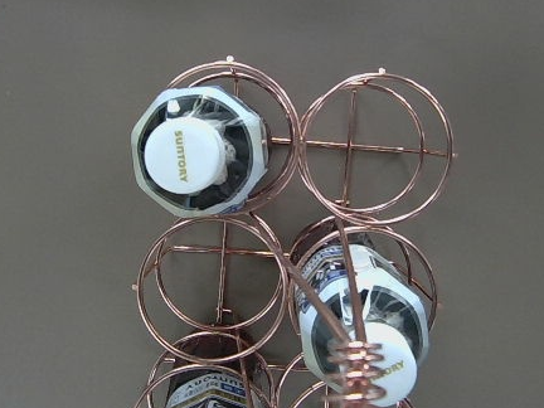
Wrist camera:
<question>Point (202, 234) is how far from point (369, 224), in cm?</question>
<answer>12.9cm.</answer>
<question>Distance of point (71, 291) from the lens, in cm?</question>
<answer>45.1cm.</answer>
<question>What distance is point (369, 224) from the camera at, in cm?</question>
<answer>39.9cm.</answer>
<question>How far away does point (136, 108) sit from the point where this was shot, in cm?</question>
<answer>43.7cm.</answer>
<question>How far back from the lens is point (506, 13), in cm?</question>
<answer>43.5cm.</answer>
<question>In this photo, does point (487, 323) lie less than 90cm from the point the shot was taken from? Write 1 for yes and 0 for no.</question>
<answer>1</answer>
